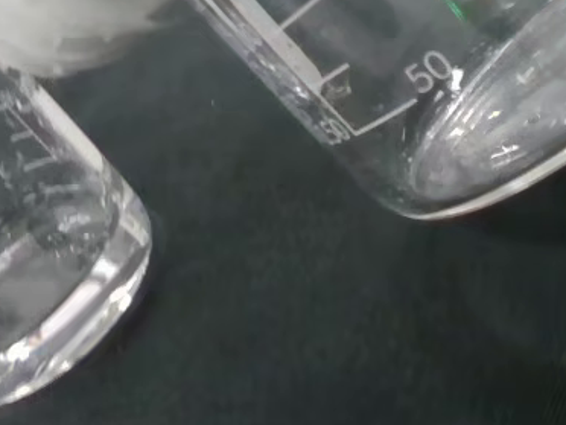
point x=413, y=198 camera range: 16.0 cm.
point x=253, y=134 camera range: 22.2 cm.
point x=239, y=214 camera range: 19.9 cm.
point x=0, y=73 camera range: 18.0 cm.
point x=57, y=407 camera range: 18.1 cm.
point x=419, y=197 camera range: 15.9 cm.
